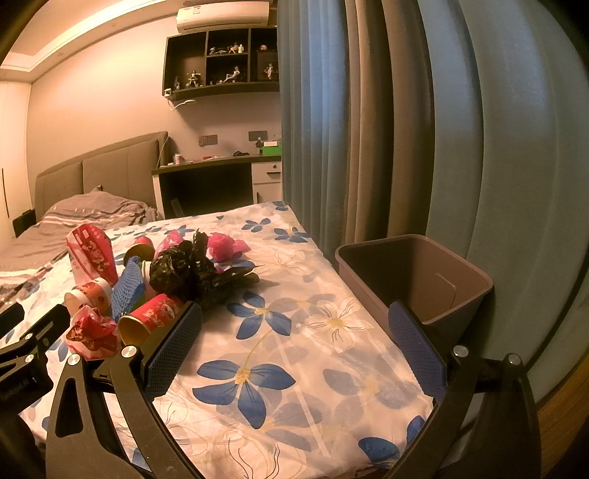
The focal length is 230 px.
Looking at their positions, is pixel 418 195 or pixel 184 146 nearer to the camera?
pixel 418 195

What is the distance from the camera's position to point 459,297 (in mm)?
350

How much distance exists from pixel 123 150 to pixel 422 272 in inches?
87.71

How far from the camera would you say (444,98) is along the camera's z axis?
0.304 meters

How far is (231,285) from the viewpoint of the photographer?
1.128 ft

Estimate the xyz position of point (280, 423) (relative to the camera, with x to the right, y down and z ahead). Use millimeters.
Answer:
(-11, 172, 163)

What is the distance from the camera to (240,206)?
1.708m

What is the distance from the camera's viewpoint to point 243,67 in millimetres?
1501

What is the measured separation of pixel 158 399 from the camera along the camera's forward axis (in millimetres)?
169

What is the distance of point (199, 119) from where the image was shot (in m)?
1.751

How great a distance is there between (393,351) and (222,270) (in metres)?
0.309

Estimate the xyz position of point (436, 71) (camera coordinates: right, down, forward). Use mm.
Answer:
(290, -341, 292)

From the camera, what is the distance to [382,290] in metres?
0.487

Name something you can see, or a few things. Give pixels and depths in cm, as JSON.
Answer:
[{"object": "brown bin", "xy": [412, 272], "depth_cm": 48.3}]

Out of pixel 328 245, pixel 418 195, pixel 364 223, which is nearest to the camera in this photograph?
pixel 418 195

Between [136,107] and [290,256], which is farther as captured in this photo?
[136,107]

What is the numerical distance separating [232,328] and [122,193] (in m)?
1.894

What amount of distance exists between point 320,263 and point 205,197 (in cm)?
157.1
